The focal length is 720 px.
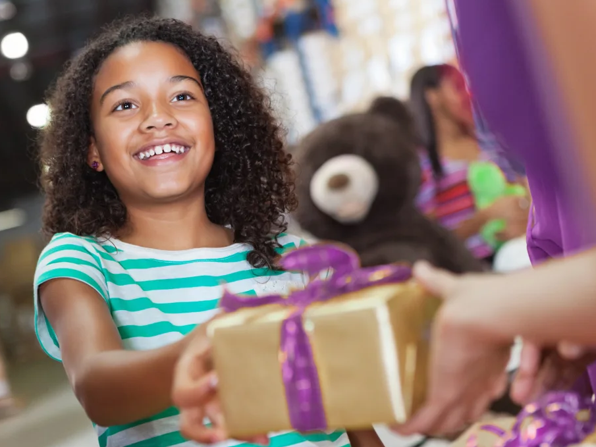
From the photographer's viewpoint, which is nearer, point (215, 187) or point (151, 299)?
point (151, 299)

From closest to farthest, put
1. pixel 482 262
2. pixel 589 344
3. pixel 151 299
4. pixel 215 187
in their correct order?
pixel 589 344, pixel 151 299, pixel 215 187, pixel 482 262

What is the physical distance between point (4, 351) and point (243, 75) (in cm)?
171

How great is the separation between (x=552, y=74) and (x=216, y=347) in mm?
140

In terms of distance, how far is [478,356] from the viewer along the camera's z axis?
23cm

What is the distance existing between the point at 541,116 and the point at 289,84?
1.58 meters

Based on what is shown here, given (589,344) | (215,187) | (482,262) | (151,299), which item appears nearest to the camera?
(589,344)

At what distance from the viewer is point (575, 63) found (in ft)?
0.71

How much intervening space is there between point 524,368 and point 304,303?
0.09m

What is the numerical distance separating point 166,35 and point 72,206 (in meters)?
0.13

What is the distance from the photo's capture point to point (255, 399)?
0.24m

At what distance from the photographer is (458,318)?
0.74ft

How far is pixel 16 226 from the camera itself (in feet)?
27.0

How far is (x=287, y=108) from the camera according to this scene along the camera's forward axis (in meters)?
0.70

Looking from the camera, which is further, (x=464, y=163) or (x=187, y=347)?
(x=464, y=163)

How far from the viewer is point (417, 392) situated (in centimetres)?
23

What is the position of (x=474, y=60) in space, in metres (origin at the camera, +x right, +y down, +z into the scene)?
(0.07, -0.06, 0.27)

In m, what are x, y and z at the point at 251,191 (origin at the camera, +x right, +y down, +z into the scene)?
(-0.03, -0.02, 0.47)

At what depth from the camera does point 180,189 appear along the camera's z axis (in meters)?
0.39

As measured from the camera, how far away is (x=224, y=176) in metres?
0.46

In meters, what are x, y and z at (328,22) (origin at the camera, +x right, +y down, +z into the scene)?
(0.07, -0.45, 1.61)

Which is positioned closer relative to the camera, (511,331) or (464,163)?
(511,331)

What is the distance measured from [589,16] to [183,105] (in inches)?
8.8
